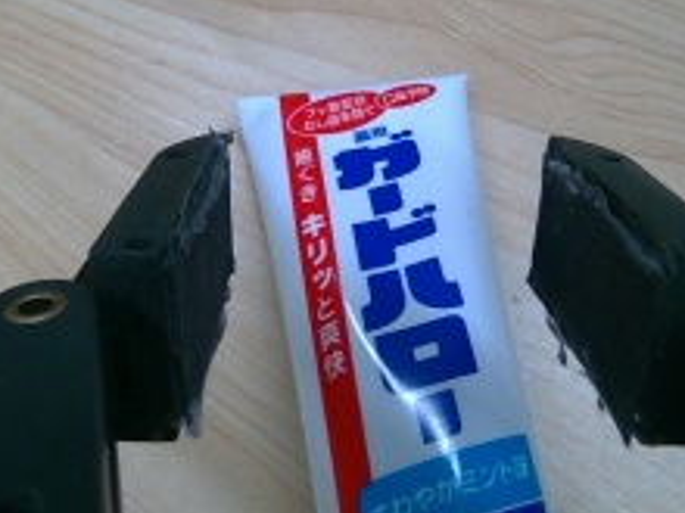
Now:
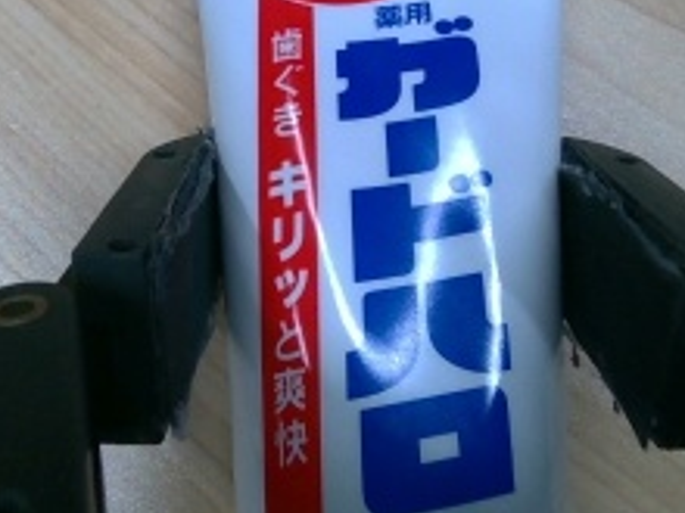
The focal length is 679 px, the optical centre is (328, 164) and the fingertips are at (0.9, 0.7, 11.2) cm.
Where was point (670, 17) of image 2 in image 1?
[549, 128]
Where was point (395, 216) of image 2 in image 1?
[381, 236]
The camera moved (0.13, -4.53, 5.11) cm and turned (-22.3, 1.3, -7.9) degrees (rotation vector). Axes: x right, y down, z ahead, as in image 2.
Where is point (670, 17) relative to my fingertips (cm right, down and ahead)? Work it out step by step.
Same point in image 1: (549, 128)
Lens distortion: small
With the camera's turn undone = (549, 128) rotated by (22.3, -1.3, 7.9) degrees = (574, -121)
Shift in y = -121 - 17 = -138 px
Pixels from centre = -121 - 164 = -285 px
Depth = (focal length * move down - pixels from centre * move ahead) / shift = (679 * (-4.53) - (-285) * 5.11) / (-138) = (-3075.87 - (-1456.35)) / (-138) = -1619.52 / (-138) = 11.7 cm
Right of the camera = (x - centre x) * depth / focal length = (670 - 328) * 11.7 / 679 = 5.9 cm
Down from the camera = (y - centre y) * depth / focal length = (17 - 164) * 11.7 / 679 = -2.5 cm
Offset = (right, down, depth) - fingertips = (5.9, -2.5, 11.7) - (0.9, 0.7, 11.2) = (5.0, -3.2, 0.5) cm
If I closed now, would that point be between the fingertips? no
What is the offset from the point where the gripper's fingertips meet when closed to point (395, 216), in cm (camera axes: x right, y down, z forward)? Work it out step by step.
Same point in image 1: (381, 236)
Lens distortion: small
With the camera's turn undone = (381, 236) rotated by (22.3, -1.3, 7.9) degrees = (375, -27)
Shift in y = -27 - 216 = -243 px
Pixels from centre = -27 - 164 = -191 px
Depth = (focal length * move down - pixels from centre * move ahead) / shift = (679 * (-4.53) - (-191) * 5.11) / (-243) = (-3075.87 - (-976.01)) / (-243) = -2099.86 / (-243) = 8.6 cm
Right of the camera = (x - centre x) * depth / focal length = (395 - 328) * 8.6 / 679 = 0.8 cm
Down from the camera = (y - centre y) * depth / focal length = (216 - 164) * 8.6 / 679 = 0.7 cm
Offset = (right, down, depth) - fingertips = (0.8, 0.7, 8.6) - (0.9, 0.7, 11.2) = (-0.1, 0.0, -2.6) cm
If I closed now, would that point be between the fingertips? yes
